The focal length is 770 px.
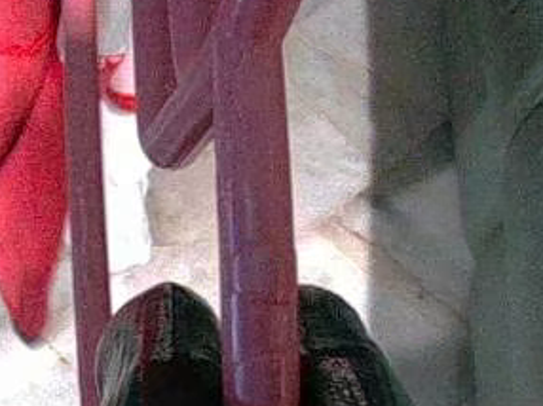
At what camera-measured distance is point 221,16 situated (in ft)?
0.245

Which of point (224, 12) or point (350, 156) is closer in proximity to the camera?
point (224, 12)

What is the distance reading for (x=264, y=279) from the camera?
6.7 centimetres

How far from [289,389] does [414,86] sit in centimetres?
87.3

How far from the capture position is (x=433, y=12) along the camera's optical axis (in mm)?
957

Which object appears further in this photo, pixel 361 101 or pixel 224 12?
pixel 361 101

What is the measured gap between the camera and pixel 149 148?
11.0 centimetres

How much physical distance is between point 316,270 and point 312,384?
0.742 metres

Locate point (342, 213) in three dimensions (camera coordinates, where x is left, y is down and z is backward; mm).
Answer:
(-74, 12, -840)

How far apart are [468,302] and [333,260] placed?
143 mm

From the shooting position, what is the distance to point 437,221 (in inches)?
33.31

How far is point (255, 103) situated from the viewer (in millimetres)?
71

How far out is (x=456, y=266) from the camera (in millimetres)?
824

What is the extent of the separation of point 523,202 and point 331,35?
1.515ft

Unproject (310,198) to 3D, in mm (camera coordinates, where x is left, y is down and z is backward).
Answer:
(-40, -5, -844)

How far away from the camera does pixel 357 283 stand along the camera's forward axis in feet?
2.650

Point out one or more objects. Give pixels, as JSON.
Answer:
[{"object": "hanger bar", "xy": [259, 105]}]
